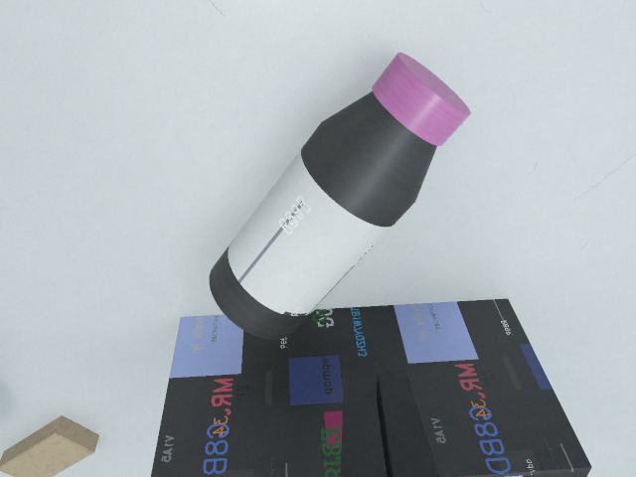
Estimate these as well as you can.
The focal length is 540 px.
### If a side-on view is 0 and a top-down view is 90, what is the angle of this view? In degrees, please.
52°

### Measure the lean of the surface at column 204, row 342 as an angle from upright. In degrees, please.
0°

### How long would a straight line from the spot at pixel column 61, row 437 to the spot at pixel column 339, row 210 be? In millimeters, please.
215 mm

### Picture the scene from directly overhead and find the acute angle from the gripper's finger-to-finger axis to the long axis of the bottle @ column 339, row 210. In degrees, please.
53°

